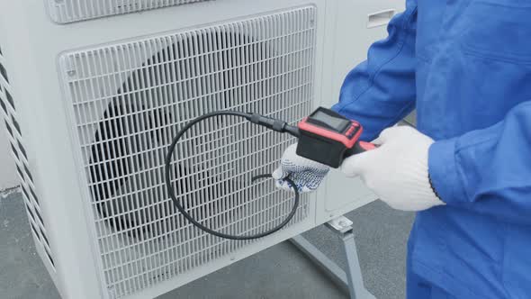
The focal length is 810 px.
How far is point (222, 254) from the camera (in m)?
1.696
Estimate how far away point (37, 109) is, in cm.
135.1
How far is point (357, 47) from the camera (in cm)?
174.4
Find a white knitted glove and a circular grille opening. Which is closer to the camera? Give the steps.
White knitted glove: at (397, 169), depth ≈ 121.6 cm
Circular grille opening: at (160, 121), depth ≈ 146.9 cm
Compare the depths: 121.6 < 146.9
Closer to the camera: white knitted glove
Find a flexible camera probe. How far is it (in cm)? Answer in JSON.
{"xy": [312, 145], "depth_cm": 126.8}
